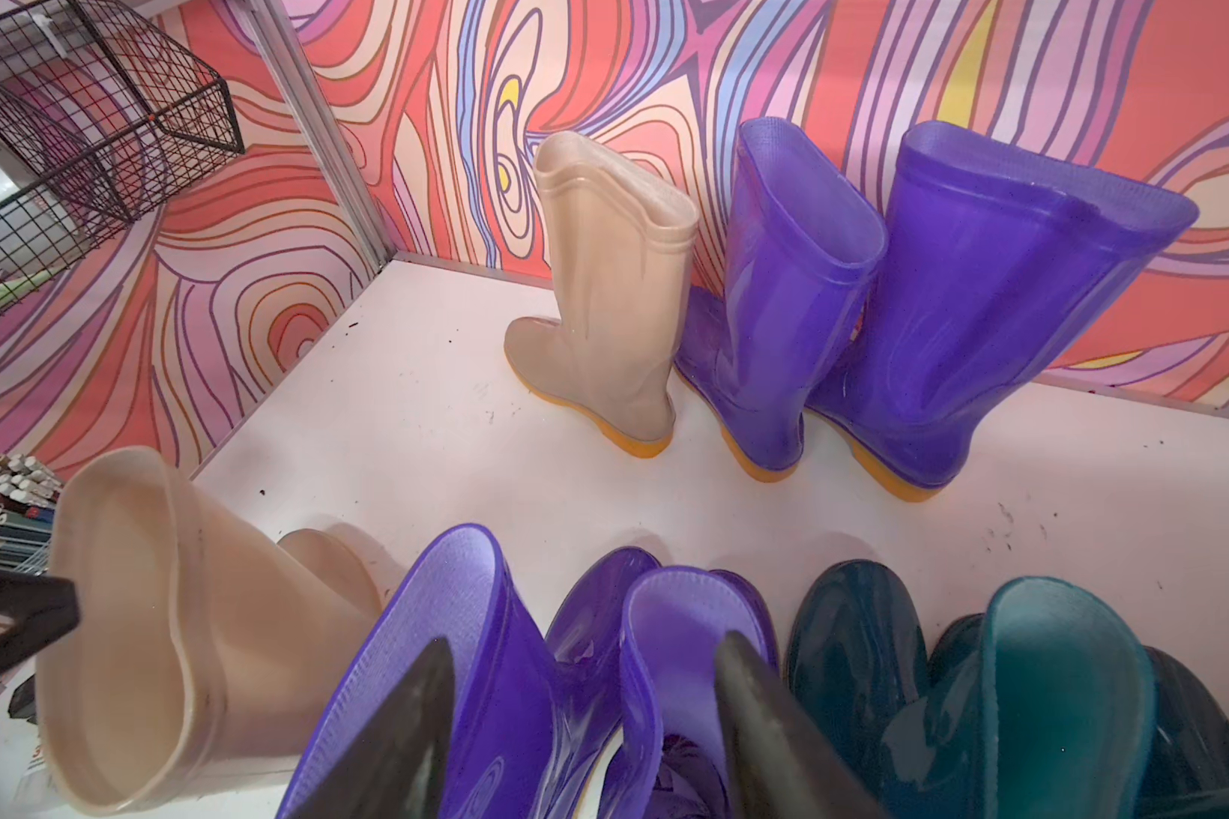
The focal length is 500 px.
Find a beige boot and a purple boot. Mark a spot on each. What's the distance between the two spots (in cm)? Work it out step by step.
Beige boot: pixel (621, 222), depth: about 36.3 cm
Purple boot: pixel (766, 339), depth: about 36.7 cm
Offset across the image: about 13.1 cm
Depth offset = 36.7 - 36.3 = 0.4 cm
Distance = sqrt(offset across the image^2 + depth offset^2) = sqrt(13.1^2 + 0.4^2) = 13.1 cm
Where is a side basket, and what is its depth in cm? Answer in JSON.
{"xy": [97, 110], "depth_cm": 49.2}
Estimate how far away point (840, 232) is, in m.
0.29
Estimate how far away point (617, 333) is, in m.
0.42
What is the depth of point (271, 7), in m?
0.60
